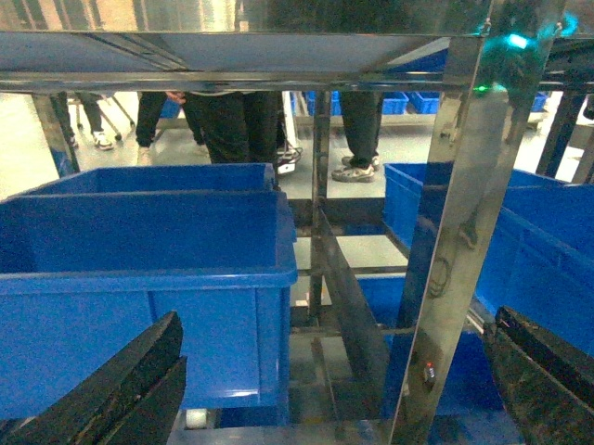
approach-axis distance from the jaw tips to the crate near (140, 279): 187 mm
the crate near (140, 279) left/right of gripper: Left
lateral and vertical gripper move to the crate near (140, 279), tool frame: 152 mm to the left, 133 mm down
